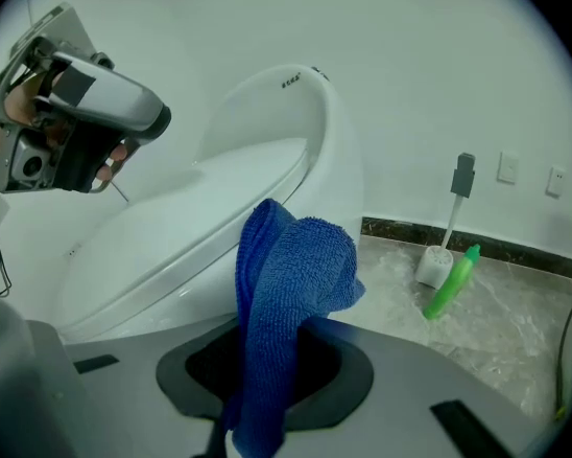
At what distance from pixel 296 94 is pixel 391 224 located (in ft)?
1.927

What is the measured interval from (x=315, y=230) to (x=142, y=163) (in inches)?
33.75

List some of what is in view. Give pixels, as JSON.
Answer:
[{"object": "brush holder", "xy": [436, 267]}, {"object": "wall", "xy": [425, 67]}, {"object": "green bottle", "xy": [454, 282]}]

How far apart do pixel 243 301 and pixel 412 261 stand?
65.2cm

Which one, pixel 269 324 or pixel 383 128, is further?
pixel 383 128

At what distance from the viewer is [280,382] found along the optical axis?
0.060 m

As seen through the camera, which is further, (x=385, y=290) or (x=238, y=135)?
(x=385, y=290)

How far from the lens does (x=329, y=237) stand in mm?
92

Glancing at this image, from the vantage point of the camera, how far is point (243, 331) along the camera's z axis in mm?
77

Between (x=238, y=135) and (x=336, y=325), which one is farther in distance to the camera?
(x=238, y=135)

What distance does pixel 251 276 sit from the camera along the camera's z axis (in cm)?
9.1

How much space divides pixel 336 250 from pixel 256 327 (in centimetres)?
6.1

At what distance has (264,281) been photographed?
80 mm

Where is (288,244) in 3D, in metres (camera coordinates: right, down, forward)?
(0.002, 0.009, 0.090)

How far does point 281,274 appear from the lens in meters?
0.079

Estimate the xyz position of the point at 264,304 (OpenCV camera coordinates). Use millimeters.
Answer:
(-10, 37, 72)

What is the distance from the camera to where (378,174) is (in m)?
0.546

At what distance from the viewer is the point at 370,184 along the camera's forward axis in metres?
0.579
